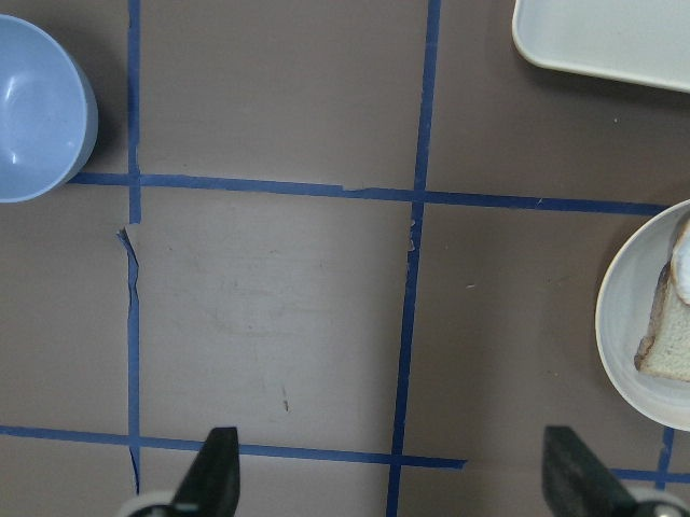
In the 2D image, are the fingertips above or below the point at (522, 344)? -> Below.
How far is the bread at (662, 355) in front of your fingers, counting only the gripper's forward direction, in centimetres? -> About 25.2 centimetres.
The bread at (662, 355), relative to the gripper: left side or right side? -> Right.
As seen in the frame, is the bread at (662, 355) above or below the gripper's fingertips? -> Above.
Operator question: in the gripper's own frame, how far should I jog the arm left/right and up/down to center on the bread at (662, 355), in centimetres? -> Right: 24.7 centimetres, then down: 5.1 centimetres.
